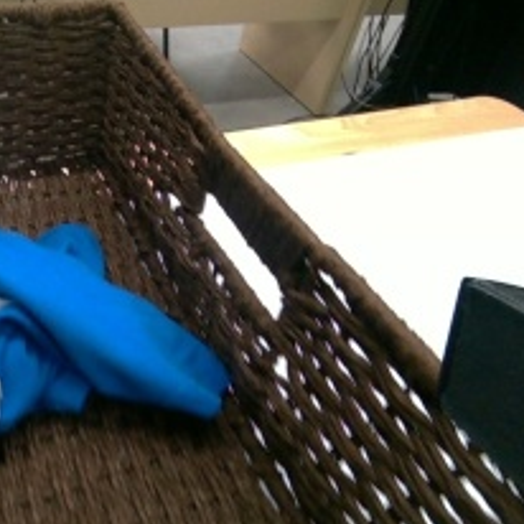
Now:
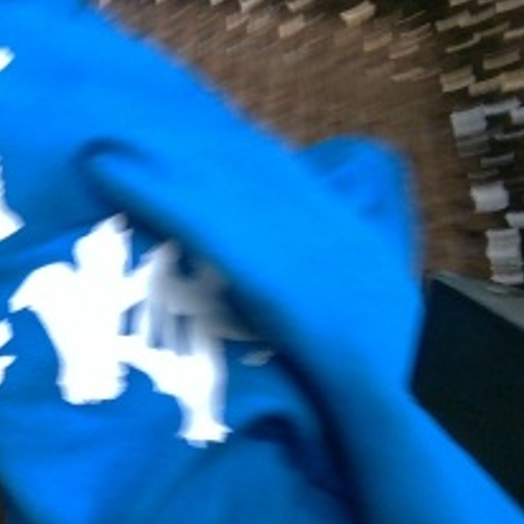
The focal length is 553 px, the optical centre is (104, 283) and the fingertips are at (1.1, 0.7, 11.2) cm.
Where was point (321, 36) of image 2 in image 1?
[51, 183]
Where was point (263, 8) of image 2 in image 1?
[12, 180]
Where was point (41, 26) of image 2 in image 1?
out of view
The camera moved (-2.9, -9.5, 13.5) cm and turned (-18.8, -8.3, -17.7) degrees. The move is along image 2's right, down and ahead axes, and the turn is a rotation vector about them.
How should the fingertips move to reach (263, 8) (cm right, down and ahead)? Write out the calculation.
In image 1: (12, 180)
Lens distortion: small
Corrected for the turn = (12, 180) rotated by (18.8, 8.3, 17.7) degrees = (156, -37)
Disparity in x = 156 - 263 = -107 px
Pixels from centre = 156 - 104 = 52 px
Depth = (focal length · move right - pixels from centre · move ahead) / disparity = (553 · (-2.9) - 52 · 13.5) / (-107) = (-1603.7 - 702) / (-107) = -2305.7 / (-107) = 21.5 cm
Right of the camera = (x - centre x) · depth / focal length = (263 - 104) · 21.5 / 553 = 6.2 cm
Down from the camera = (y - centre y) · depth / focal length = (8 - 283) · 21.5 / 553 = -10.7 cm
Offset = (right, down, depth) - fingertips = (6.2, -10.7, 21.5) - (1.1, 0.7, 11.2) = (5.1, -11.4, 10.3) cm
If I closed now, would that point be between the fingertips? no
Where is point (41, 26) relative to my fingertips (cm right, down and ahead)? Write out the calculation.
In image 1: out of view, so can't triangulate
Depth by eye ≈ 14.3 cm
Right of the camera = (x - centre x) · depth / focal length = (41 - 104) · 14.3 / 553 = -1.6 cm
Down from the camera = (y - centre y) · depth / focal length = (26 - 283) · 14.3 / 553 = -6.6 cm
Offset = (right, down, depth) - fingertips = (-1.6, -6.6, 14.3) - (1.1, 0.7, 11.2) = (-2.7, -7.3, 3.1) cm
If I closed now, would that point be between the fingertips? no
